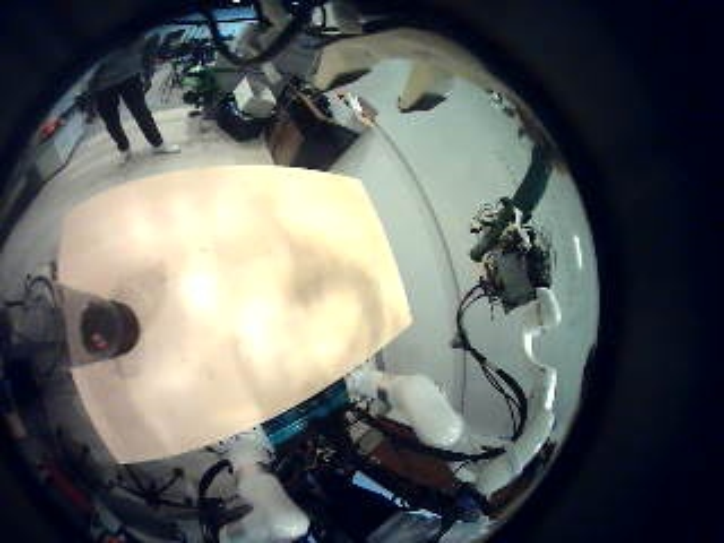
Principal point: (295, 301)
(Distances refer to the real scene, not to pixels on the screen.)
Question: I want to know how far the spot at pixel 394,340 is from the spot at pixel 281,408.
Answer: about 1256 mm

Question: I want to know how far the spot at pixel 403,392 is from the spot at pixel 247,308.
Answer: about 458 mm

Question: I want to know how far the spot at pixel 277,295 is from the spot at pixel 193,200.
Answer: about 355 mm

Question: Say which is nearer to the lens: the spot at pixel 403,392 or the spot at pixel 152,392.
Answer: the spot at pixel 152,392

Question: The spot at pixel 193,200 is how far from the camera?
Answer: about 376 mm

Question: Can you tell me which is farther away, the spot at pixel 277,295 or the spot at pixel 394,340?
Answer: the spot at pixel 394,340

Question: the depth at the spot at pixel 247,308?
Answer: about 410 mm

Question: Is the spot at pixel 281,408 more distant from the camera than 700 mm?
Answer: no

